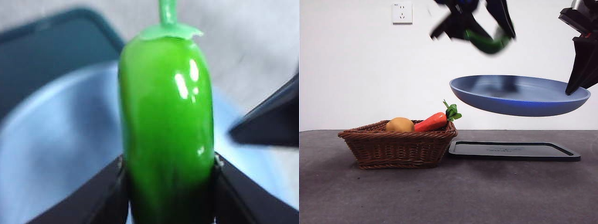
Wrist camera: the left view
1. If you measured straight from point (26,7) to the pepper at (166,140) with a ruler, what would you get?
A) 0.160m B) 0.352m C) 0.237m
B
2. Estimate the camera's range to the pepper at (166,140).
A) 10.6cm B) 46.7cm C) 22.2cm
A
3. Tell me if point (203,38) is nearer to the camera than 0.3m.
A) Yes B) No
B
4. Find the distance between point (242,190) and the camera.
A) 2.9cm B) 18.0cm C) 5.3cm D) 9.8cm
D
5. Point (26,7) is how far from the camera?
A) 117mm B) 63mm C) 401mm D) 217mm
C
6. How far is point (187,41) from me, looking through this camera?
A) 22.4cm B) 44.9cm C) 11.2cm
C
